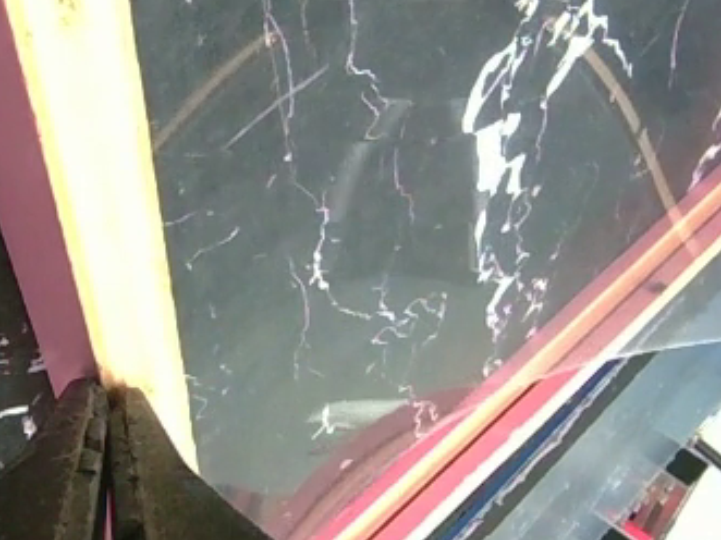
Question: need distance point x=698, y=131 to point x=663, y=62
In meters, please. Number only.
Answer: 0.078

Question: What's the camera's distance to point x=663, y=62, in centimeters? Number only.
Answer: 31.7

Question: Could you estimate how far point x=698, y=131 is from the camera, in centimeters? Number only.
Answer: 38.7

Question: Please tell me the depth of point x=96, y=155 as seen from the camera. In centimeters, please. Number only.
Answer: 11.5

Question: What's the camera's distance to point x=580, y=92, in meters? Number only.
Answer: 0.278

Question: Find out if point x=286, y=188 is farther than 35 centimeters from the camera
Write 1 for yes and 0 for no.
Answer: 0

